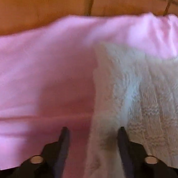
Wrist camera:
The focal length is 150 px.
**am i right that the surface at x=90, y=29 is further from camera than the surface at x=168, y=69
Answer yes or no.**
yes

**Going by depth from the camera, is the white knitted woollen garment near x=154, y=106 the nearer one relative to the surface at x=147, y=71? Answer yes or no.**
yes

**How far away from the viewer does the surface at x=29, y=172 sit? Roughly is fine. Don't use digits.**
six centimetres

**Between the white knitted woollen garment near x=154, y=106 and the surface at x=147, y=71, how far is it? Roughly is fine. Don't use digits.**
five centimetres

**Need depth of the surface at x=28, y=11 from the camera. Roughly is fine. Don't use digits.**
thirty-three centimetres

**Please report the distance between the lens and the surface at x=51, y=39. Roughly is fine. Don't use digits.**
thirty-one centimetres

